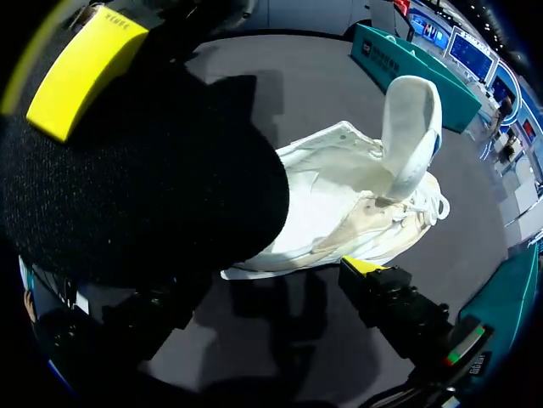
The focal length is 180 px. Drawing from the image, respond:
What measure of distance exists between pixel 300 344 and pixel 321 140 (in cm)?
19.3

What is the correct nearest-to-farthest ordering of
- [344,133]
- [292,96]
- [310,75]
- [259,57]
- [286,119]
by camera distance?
[344,133], [286,119], [292,96], [310,75], [259,57]

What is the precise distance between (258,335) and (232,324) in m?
0.029

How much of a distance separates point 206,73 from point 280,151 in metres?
0.432

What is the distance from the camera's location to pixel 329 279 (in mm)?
171

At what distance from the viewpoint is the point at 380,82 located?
34.7 centimetres

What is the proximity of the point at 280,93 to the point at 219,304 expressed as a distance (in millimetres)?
357

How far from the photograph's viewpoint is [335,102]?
303 millimetres

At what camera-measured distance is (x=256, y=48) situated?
46.1cm

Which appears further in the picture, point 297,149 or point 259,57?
point 259,57

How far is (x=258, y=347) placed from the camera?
0.138 m

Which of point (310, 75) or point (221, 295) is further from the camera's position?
point (310, 75)

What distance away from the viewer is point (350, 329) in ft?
0.469

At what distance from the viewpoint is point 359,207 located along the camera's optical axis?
0.090 metres

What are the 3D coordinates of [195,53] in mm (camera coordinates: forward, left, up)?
(494, 317, 565)

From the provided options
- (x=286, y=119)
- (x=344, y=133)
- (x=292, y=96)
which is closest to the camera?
(x=344, y=133)

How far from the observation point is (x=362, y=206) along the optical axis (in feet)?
0.296

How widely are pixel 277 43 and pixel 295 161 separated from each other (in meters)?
0.642

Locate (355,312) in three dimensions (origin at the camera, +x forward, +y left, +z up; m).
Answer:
(0.152, -0.088, -0.127)

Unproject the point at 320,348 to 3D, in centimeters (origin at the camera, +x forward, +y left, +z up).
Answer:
(13.5, -4.8, -16.1)

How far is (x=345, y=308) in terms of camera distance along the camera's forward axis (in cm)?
15.5

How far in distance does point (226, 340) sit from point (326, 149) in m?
0.208

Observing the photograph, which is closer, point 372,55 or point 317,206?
point 317,206
